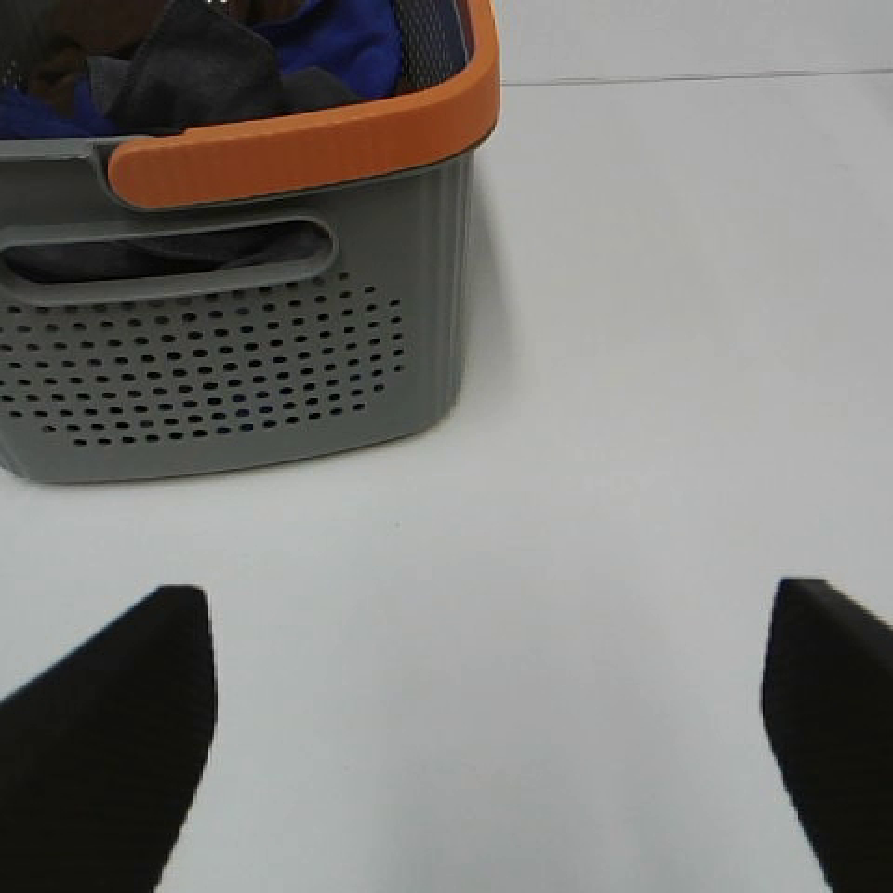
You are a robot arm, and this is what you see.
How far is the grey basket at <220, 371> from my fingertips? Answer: 0.292 meters from the fingertips.
